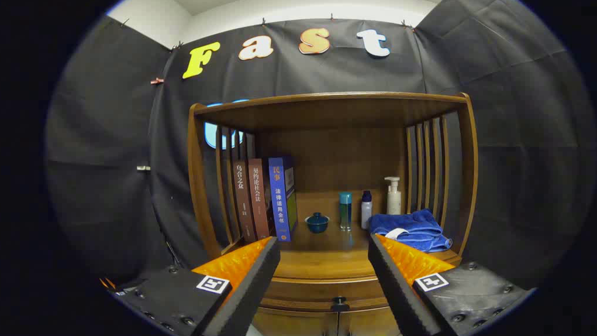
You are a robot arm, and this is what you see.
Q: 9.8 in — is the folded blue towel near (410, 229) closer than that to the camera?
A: No.
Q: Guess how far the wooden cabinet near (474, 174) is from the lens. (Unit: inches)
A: That's 9.5 in.
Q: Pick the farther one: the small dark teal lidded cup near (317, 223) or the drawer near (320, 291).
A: The small dark teal lidded cup is further away.
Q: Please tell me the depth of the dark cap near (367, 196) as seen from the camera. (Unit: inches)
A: It's roughly 21.7 in from the lens.
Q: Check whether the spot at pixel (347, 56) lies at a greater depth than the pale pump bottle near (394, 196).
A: Yes.
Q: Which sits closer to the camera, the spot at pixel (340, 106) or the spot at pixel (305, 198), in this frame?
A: The spot at pixel (340, 106) is nearer.
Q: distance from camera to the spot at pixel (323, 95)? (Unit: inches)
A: About 10.5 in.
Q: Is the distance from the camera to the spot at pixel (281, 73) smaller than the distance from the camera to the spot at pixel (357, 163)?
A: No.
